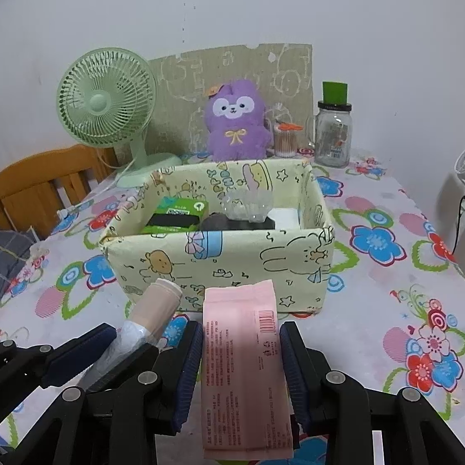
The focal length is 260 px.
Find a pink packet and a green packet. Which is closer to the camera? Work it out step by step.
Pink packet: at (246, 423), depth ≈ 9.4 cm
Green packet: at (176, 214), depth ≈ 24.3 cm
Depths: 9.4 < 24.3
Closer to the camera: pink packet
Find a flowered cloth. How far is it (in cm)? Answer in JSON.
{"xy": [401, 320], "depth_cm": 22.0}
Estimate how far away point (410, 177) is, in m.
0.611
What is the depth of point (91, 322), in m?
0.256
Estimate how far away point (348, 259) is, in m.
0.292
